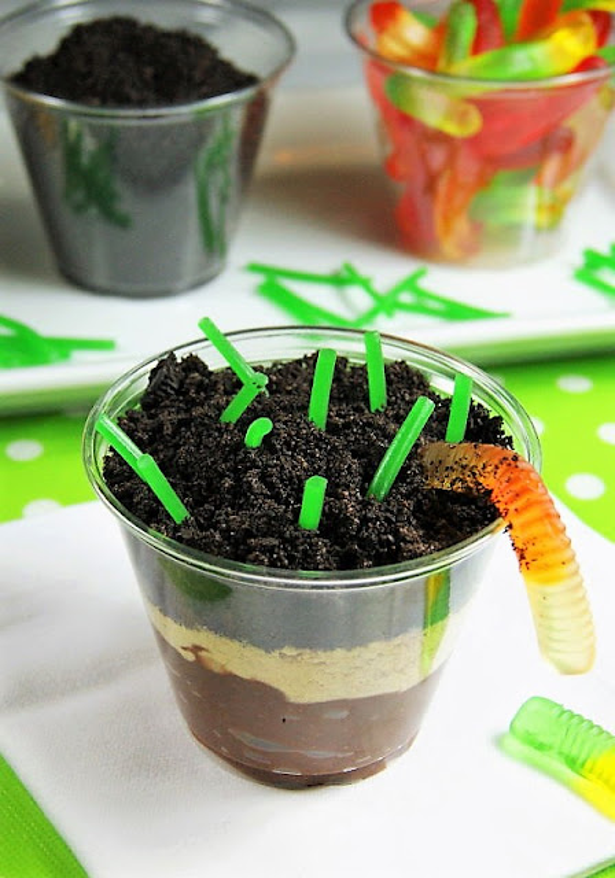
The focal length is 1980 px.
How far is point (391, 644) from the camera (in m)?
0.411
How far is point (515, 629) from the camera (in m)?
0.475
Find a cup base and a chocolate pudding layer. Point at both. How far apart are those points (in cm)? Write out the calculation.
Cup base: pixel (308, 779), depth ≈ 43.3 cm
Chocolate pudding layer: pixel (290, 722), depth ≈ 42.1 cm
Gap in the image plane ≈ 1.5 cm
Depth gap = 43.3 − 42.1 = 1.2 cm
Straight-line distance = √(gap in the image plane² + depth gap²) = √(1.5² + 1.2²) = 1.9 cm
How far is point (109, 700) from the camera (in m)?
0.451
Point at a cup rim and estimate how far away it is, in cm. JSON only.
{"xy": [276, 572], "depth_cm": 39.0}
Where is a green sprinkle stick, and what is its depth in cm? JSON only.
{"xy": [143, 468], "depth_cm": 40.3}
